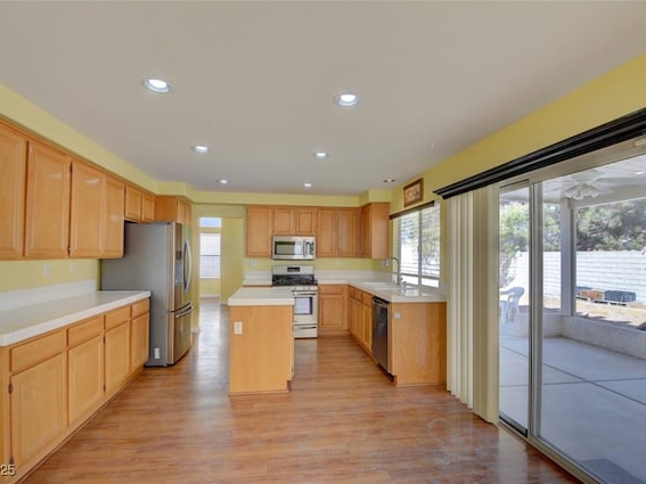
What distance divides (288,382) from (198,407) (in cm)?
96

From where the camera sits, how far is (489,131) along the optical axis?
8.78 ft

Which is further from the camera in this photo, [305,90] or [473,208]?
[473,208]

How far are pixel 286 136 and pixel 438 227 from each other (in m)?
2.22

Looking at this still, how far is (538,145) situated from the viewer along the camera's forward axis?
228 cm

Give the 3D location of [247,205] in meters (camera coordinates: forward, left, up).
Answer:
(5.61, 1.34, 0.65)

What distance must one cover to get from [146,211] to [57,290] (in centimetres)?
158

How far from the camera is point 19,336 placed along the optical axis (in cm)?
185

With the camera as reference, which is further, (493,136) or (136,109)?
(493,136)

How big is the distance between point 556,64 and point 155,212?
4719mm

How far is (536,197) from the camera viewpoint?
2.48 m

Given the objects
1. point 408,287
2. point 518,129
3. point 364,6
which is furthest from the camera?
point 408,287

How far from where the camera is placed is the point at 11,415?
1821 millimetres

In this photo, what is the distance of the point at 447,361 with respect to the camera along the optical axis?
11.3 ft

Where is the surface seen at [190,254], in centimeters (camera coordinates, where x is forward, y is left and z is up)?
(474, 200, -19)

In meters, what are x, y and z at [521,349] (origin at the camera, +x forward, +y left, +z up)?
(2.74, -1.68, -0.91)

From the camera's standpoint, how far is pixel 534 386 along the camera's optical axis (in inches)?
97.8

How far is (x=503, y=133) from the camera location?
8.67ft

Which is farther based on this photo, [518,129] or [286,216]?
[286,216]

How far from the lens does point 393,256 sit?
17.2 ft

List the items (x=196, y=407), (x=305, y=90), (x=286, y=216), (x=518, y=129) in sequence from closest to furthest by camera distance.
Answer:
1. (x=305, y=90)
2. (x=518, y=129)
3. (x=196, y=407)
4. (x=286, y=216)

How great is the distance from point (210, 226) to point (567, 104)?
903 cm

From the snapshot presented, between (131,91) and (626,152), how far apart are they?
2924 mm
